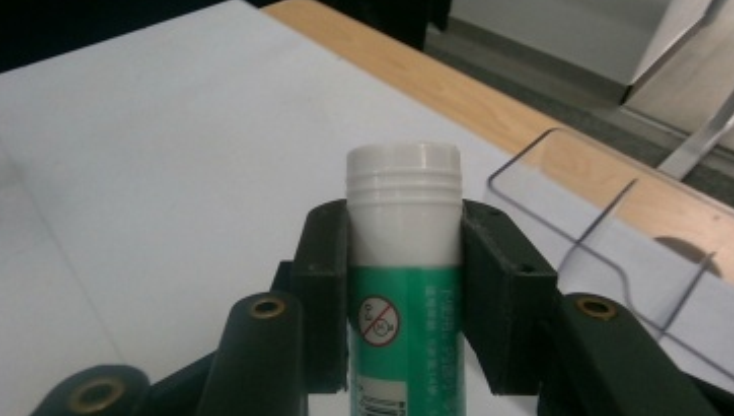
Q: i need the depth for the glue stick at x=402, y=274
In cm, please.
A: 8.6
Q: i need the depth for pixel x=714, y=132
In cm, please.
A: 137.3
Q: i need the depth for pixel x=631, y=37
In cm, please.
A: 142.9
